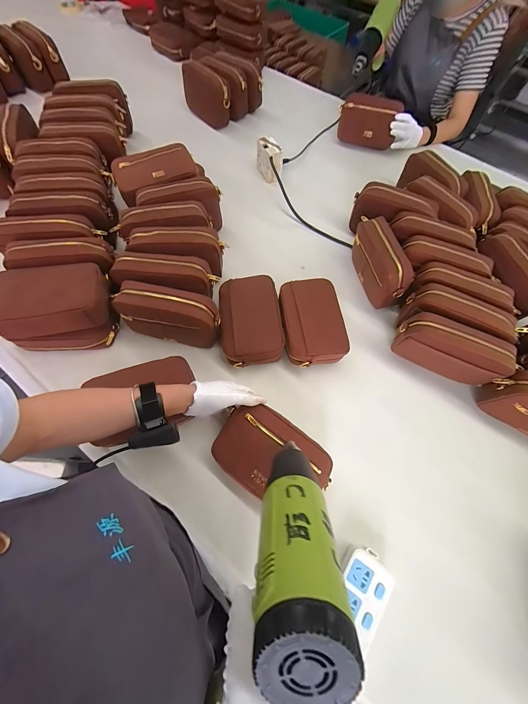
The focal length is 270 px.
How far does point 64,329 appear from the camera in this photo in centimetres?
49.4

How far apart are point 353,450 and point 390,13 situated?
4.230 ft

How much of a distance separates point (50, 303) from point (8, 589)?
44.1 cm

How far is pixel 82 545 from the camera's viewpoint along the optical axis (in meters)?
0.19

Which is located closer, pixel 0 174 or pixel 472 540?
pixel 472 540

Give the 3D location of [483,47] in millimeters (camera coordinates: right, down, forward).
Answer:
(693, -961, 848)

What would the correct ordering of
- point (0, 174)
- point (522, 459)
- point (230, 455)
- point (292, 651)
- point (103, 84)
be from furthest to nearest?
1. point (103, 84)
2. point (0, 174)
3. point (522, 459)
4. point (230, 455)
5. point (292, 651)

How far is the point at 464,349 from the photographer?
0.48 metres

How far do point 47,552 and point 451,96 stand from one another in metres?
1.58

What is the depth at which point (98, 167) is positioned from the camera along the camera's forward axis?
64.8cm

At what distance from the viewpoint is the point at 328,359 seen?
54.5 cm

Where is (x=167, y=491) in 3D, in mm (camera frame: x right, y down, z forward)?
(-169, 244, 472)

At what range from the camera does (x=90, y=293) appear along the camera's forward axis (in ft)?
1.55

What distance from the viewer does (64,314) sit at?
47.0cm

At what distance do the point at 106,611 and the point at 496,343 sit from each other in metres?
0.62

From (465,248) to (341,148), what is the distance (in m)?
0.62

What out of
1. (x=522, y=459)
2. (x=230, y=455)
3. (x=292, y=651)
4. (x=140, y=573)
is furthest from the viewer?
(x=522, y=459)

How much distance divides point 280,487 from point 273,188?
825mm

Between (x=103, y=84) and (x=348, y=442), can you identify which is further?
(x=103, y=84)

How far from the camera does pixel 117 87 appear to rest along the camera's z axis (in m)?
0.75

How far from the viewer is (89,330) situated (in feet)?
1.70

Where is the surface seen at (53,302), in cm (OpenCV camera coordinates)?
(-36.2, -8.5, 46.2)

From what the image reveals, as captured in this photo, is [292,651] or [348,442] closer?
[292,651]
